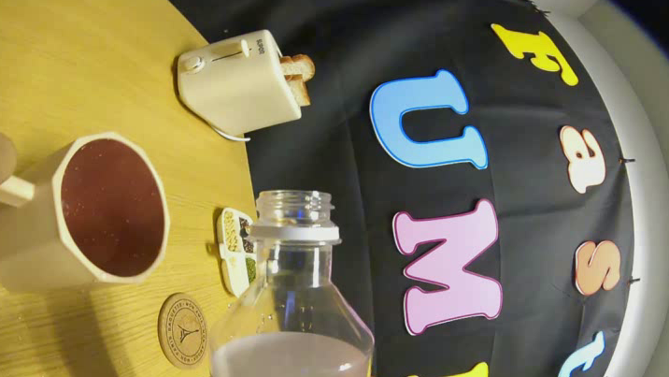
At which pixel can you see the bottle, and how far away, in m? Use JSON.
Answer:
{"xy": [291, 351], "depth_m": 0.082}

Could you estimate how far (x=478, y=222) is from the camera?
73.7cm

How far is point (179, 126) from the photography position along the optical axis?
41.7 cm

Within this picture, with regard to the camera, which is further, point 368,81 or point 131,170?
point 368,81

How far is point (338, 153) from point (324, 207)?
26.66 inches

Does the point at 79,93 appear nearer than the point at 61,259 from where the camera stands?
No

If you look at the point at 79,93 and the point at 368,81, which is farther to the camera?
the point at 368,81

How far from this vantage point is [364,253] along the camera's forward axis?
0.73m

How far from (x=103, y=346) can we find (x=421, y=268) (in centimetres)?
69.9

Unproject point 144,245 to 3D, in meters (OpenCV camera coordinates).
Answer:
(-0.080, 0.024, 0.109)

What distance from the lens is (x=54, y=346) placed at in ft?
0.33

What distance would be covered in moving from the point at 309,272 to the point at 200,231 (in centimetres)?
31.0

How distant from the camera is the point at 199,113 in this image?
18.08 inches

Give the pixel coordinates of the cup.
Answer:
(79,215)

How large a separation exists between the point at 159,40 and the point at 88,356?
526 millimetres

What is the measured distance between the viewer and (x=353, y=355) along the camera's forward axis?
8.7 cm

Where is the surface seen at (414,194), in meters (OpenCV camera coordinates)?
(0.200, 0.010, 0.752)

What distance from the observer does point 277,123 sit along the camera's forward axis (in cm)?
58.0

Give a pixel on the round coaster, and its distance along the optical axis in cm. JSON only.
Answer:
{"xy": [182, 329], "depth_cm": 23.4}

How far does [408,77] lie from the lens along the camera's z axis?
2.688ft

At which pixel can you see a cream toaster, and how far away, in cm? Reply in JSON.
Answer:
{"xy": [240, 82], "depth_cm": 40.6}
